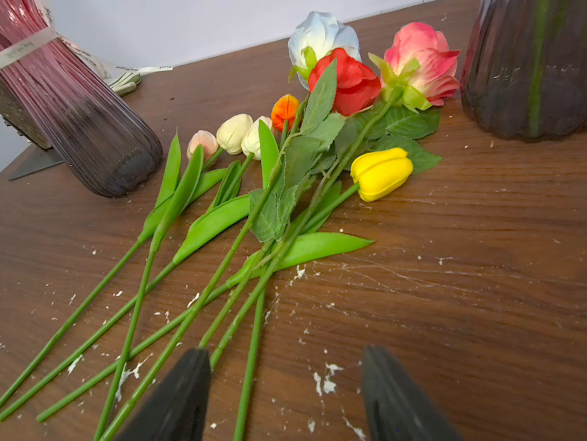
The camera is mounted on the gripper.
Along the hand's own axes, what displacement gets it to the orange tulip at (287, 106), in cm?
1.4 right, 2.5 up and 25.7 forward
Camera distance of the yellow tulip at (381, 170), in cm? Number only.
22.2
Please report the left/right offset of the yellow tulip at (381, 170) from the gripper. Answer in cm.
8.0 right
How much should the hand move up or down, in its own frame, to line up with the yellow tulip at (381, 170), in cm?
0.4 up
